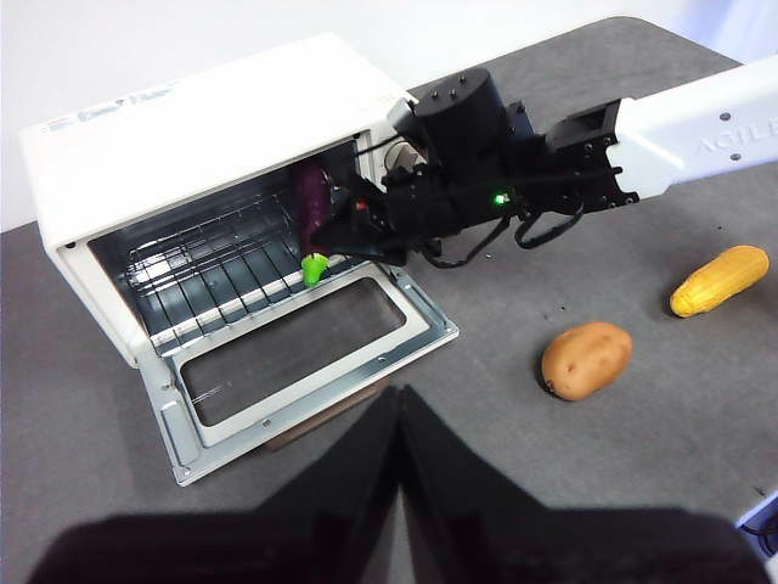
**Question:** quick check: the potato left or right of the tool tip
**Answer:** right

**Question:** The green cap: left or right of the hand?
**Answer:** left

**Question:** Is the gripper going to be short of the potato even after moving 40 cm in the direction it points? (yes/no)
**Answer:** No.

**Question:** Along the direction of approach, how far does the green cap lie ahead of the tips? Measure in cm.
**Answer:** 41.4

